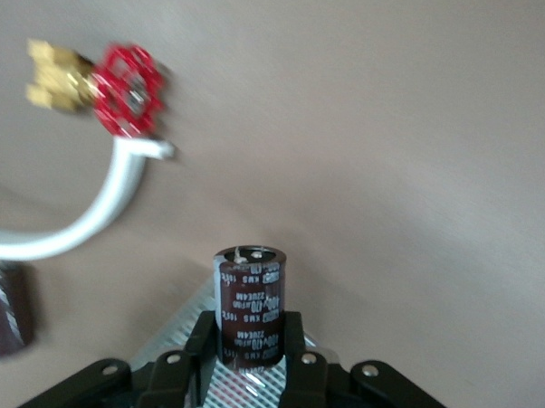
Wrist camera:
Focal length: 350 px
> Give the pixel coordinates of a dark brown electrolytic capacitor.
column 248, row 304
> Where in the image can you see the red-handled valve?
column 129, row 89
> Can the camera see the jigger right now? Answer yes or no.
No
